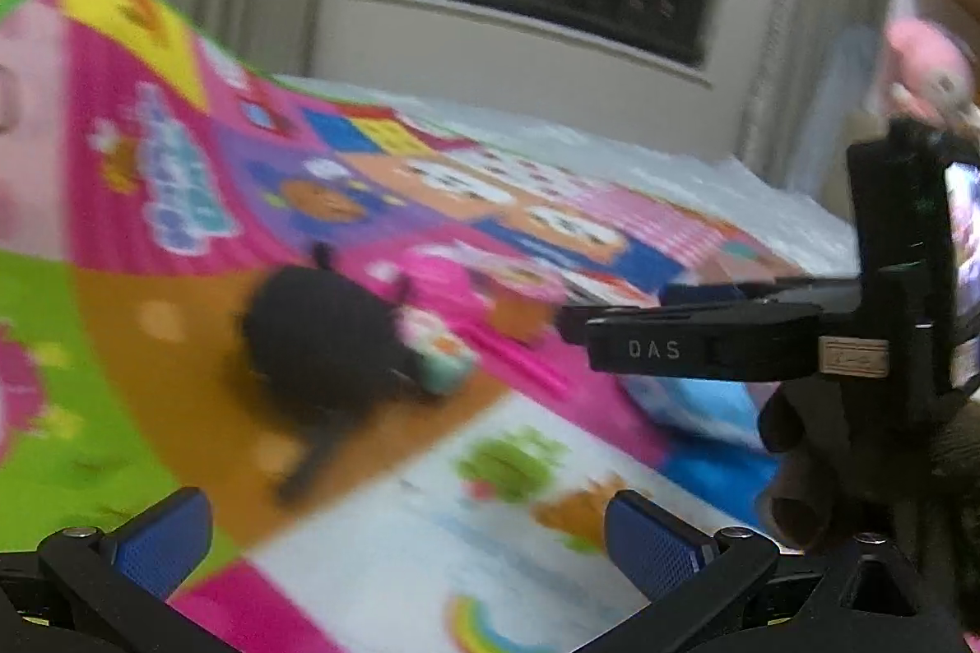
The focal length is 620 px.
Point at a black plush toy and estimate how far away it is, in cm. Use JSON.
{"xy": [323, 342], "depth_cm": 28.3}
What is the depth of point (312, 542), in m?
0.237
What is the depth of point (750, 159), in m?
2.149
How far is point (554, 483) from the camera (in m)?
0.295
